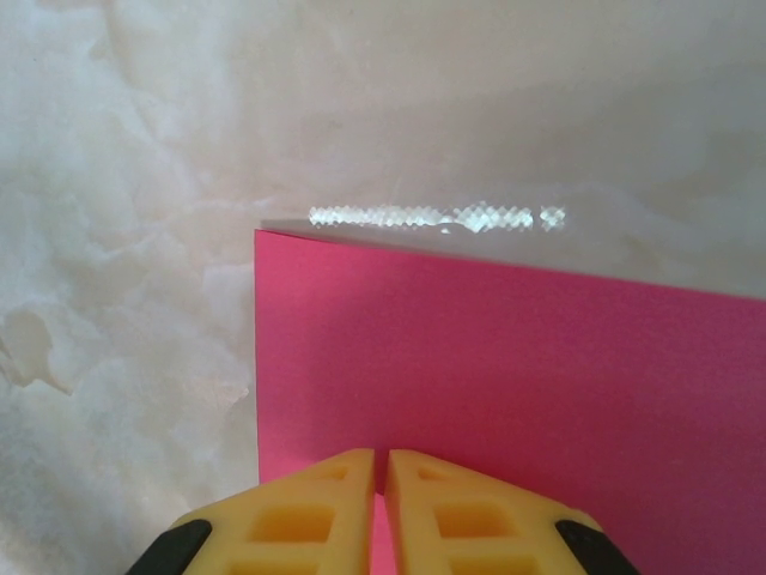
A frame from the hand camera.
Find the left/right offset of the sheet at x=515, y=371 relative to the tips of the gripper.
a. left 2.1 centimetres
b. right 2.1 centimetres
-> b
